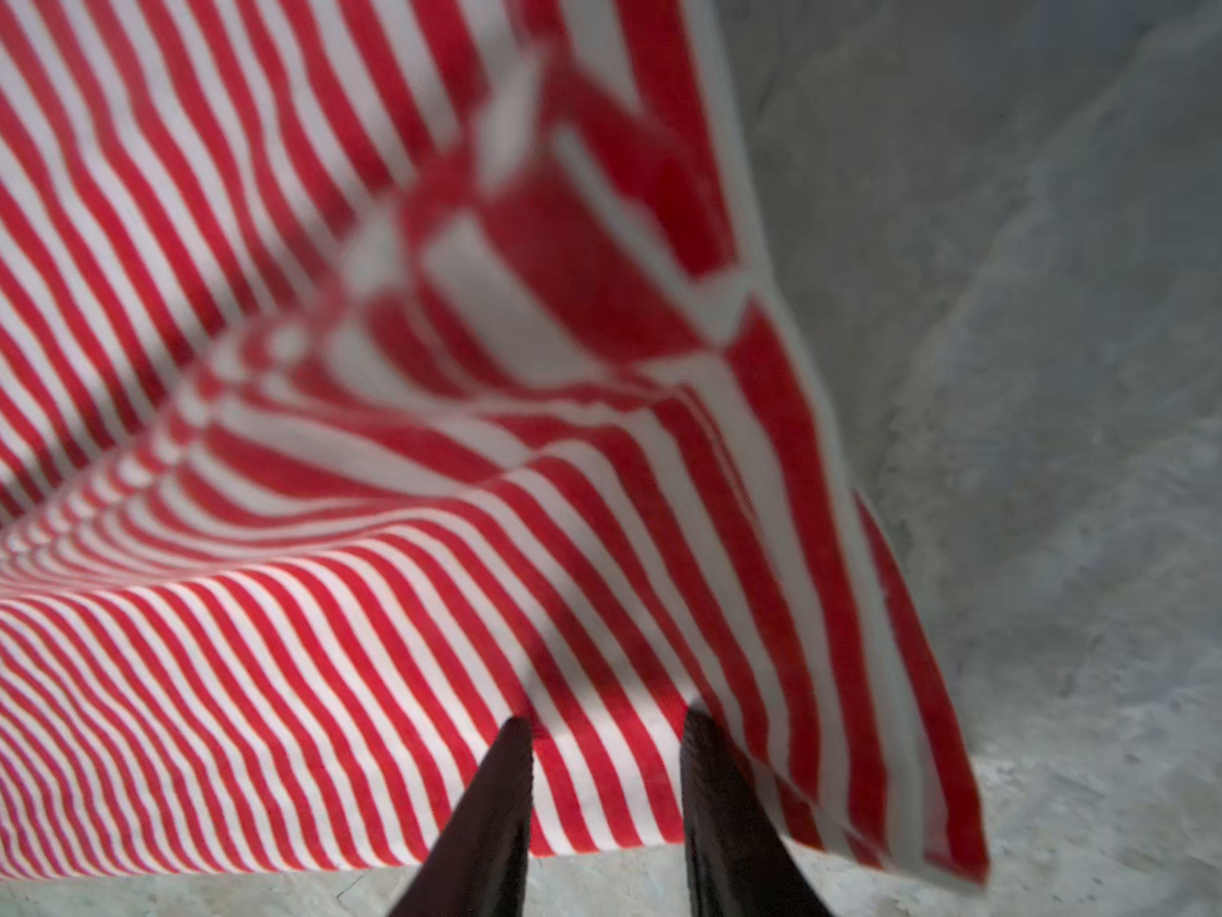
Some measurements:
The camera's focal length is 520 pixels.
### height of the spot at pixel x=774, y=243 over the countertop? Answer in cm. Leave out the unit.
0.0

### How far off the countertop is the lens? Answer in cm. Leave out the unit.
7.3

